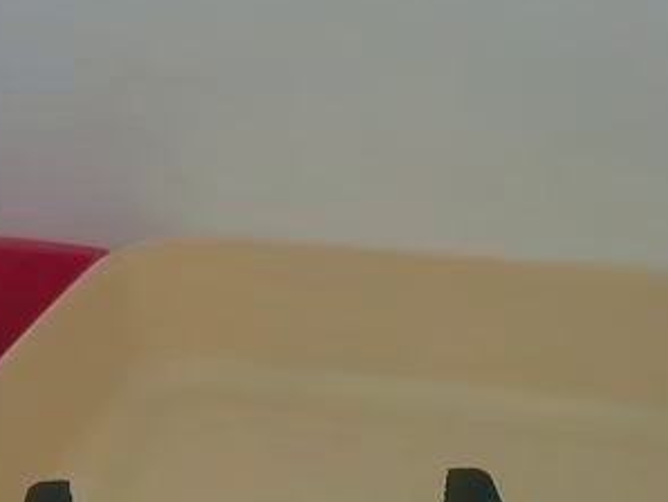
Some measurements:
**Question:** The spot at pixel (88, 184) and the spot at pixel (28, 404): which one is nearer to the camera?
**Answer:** The spot at pixel (28, 404)

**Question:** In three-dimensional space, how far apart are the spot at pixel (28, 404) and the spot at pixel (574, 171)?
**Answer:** 27.6 centimetres

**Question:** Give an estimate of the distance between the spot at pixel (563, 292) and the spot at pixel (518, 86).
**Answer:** 10.3 centimetres

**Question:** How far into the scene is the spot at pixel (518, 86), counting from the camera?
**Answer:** 43.1 centimetres

